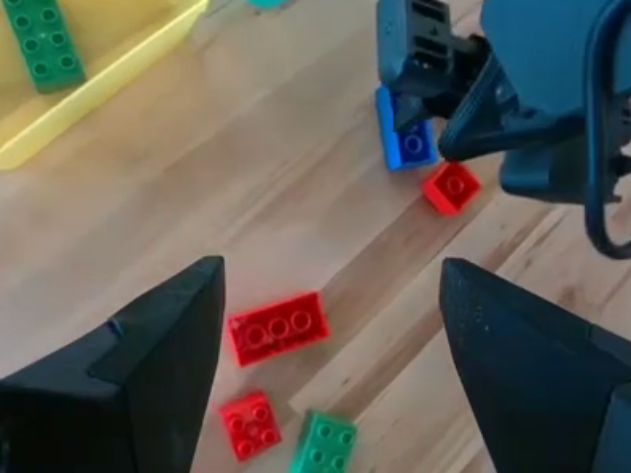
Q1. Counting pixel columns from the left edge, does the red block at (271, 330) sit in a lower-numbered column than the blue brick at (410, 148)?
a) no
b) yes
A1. b

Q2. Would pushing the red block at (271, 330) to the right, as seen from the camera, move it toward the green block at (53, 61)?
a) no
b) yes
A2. a

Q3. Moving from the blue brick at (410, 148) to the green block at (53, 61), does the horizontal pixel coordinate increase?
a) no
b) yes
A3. a

